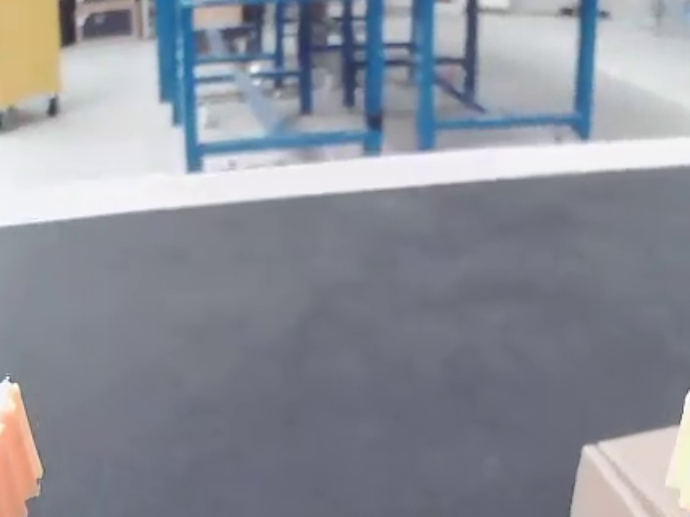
Q1. Point to a yellow cart, then give the depth in inches.
A1. column 0, row 37, 168.0 in

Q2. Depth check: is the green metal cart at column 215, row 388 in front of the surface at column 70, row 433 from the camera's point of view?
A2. not visible

